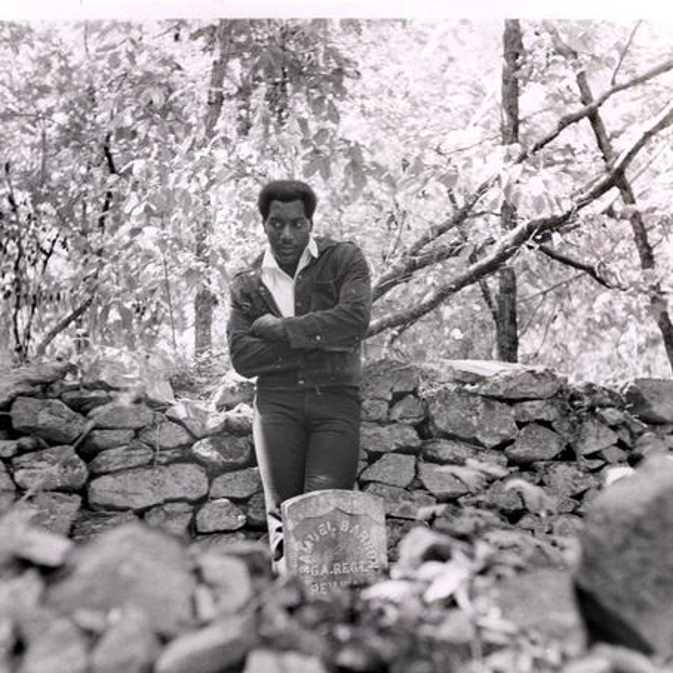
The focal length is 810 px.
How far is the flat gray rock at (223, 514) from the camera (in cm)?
464.8
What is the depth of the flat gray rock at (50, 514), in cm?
445.9
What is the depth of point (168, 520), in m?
4.605
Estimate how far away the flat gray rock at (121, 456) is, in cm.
467.6
